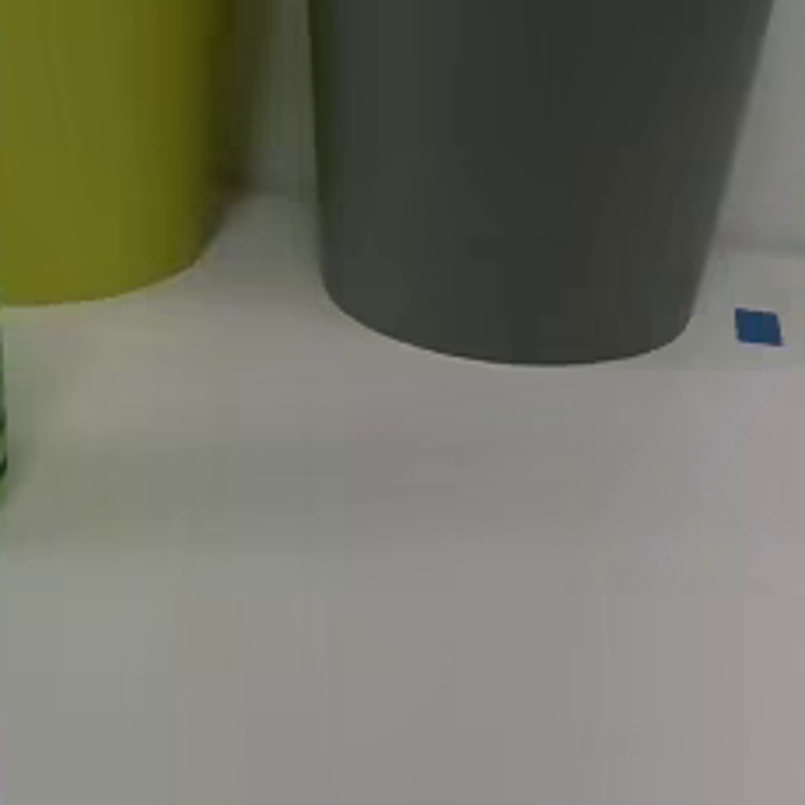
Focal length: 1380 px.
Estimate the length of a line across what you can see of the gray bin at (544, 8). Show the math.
Actual size ≈ 16.4 cm
Edge pixels: (312, 10), (754, 55)
Size in pixels = sqrt((754 - 312)^2 + (55 - 10)^2) = 444 px
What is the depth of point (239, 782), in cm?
30.1
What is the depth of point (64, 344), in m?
0.50
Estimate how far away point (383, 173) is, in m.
0.51
